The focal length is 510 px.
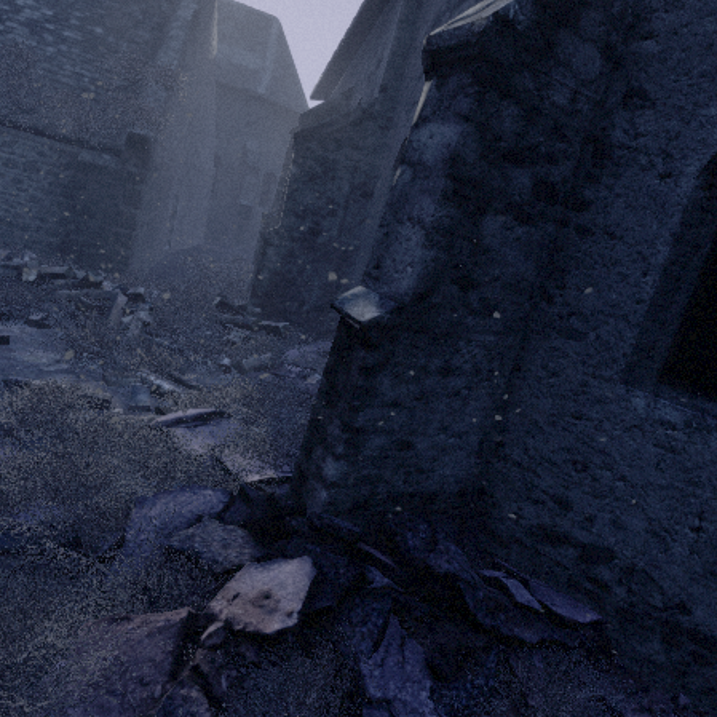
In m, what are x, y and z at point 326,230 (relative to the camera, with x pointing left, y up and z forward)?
(0.57, 2.42, 9.63)

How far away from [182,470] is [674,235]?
13.5 feet

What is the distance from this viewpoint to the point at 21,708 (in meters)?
2.46

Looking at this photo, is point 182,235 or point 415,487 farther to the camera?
point 182,235

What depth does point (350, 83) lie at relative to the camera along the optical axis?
13812mm

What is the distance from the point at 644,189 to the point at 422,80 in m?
5.32

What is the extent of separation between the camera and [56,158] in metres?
10.7

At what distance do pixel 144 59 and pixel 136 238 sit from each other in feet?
13.6

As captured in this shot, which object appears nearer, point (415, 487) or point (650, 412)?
point (650, 412)

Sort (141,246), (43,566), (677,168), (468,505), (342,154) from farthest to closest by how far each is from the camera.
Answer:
1. (141,246)
2. (342,154)
3. (468,505)
4. (43,566)
5. (677,168)

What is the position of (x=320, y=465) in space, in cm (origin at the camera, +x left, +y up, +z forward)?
(25, -74, 362)

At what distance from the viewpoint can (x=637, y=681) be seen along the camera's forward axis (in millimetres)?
3489

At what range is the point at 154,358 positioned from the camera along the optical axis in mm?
7166

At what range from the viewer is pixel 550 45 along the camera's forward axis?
3.08 metres

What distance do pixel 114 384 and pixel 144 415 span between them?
0.84 m

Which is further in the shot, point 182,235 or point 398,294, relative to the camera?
point 182,235

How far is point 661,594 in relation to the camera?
11.2ft

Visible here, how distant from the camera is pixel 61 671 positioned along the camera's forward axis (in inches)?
106

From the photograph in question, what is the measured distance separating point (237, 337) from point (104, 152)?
544 centimetres

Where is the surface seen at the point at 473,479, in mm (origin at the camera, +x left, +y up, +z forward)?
(-955, -992, 4168)

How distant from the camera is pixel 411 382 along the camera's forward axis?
138 inches

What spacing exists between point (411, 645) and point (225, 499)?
1.71 m

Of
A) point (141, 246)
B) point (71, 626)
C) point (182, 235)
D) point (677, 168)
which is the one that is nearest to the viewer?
point (71, 626)
